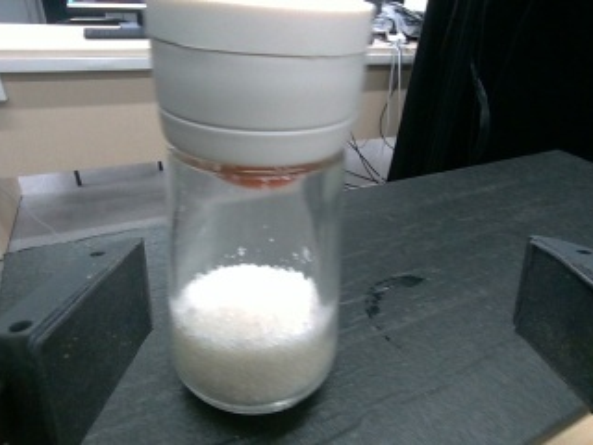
**Question:** Of the white-capped jar at [254, 230] and pixel [358, 173], which sits deeper in the scene?
**Answer:** Pixel [358, 173].

**Question:** which is deeper pixel [10, 269] or pixel [358, 45]
**Answer:** Pixel [10, 269].

**Question:** Is it pixel [191, 101] or pixel [56, 58] that's farther from the camera?
**Answer:** Pixel [56, 58].

**Question:** how about pixel [93, 67], is it farther than 100 inches from the camera
**Answer:** No.

**Question:** Estimate how far from the lens pixel [354, 19] is.
**Answer:** Approximately 3.6 inches.

